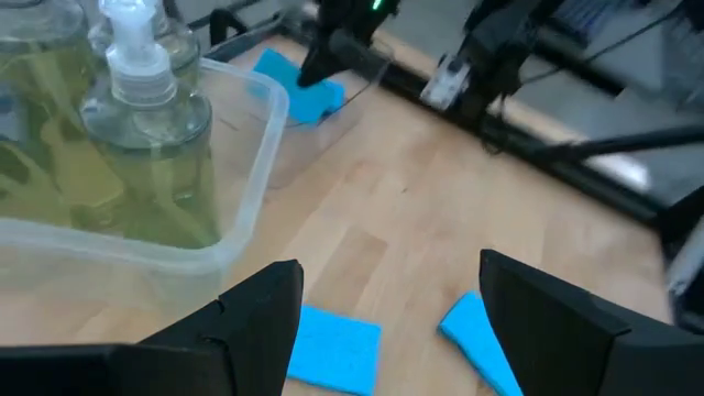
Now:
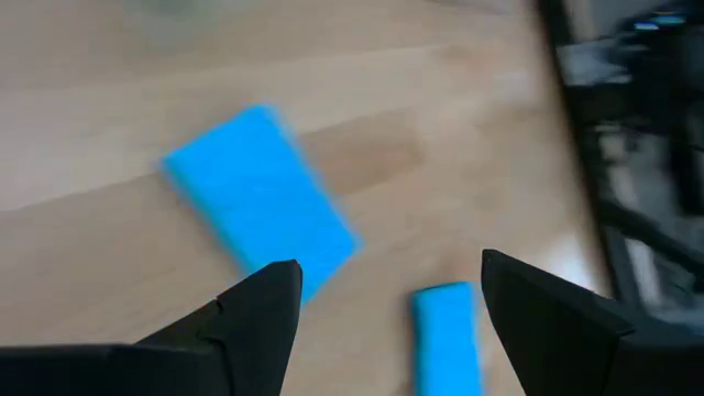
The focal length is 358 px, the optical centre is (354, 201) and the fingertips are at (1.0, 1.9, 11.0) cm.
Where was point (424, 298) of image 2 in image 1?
[447, 324]
